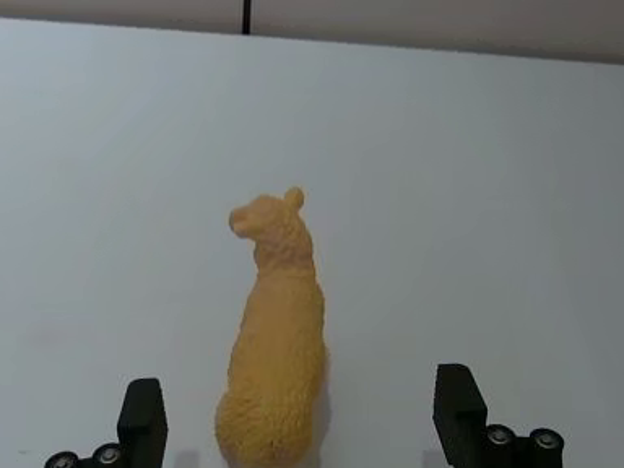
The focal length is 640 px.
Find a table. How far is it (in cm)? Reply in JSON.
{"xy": [579, 190], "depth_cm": 31.2}
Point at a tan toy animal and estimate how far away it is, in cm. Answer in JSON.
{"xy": [278, 337], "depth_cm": 17.8}
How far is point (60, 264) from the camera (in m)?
0.256
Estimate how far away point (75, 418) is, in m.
0.213
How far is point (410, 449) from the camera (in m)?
0.218
